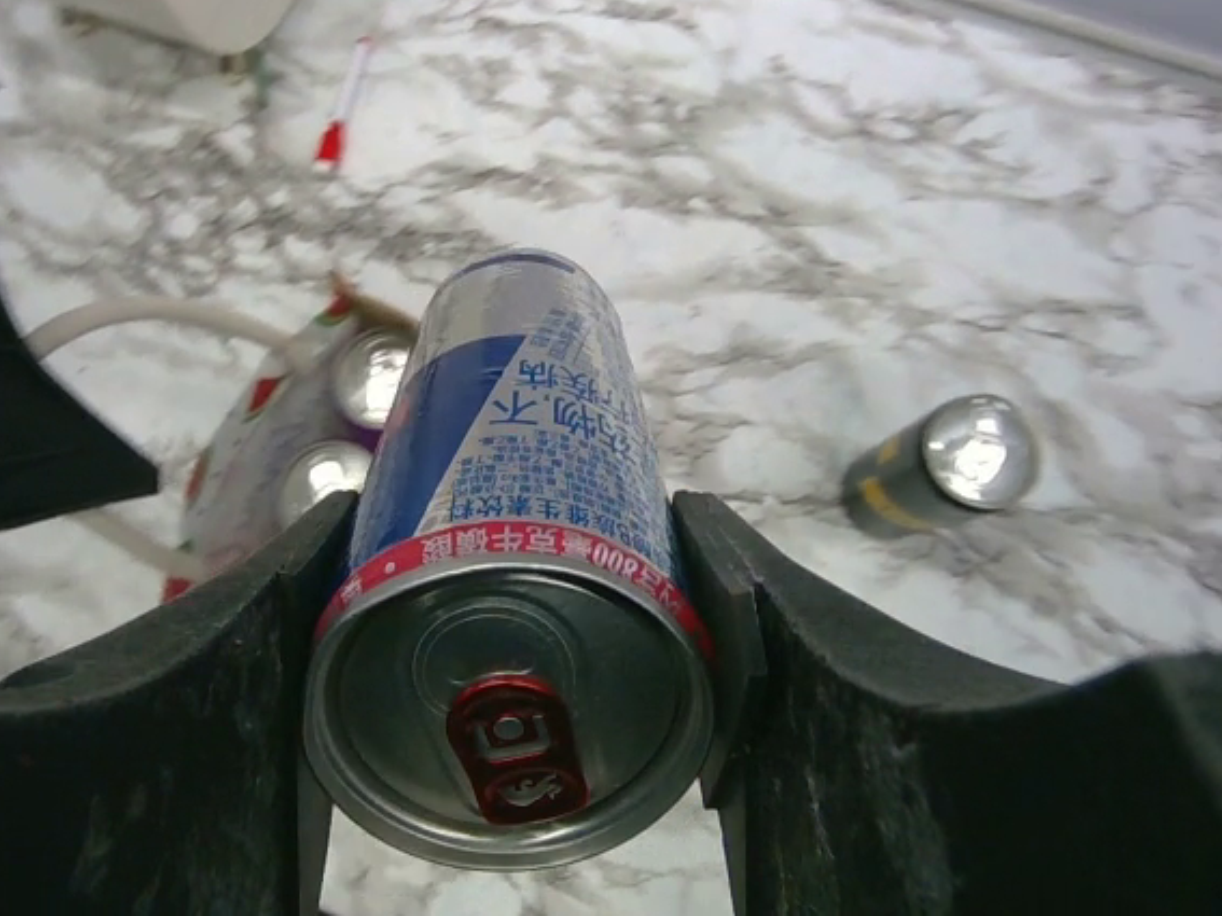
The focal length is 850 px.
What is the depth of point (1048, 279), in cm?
57.2
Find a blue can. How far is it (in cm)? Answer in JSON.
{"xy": [509, 712], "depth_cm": 10.3}
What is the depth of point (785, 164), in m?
0.593
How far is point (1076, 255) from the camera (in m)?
0.576
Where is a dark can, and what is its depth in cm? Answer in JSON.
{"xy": [966, 462], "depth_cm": 39.4}
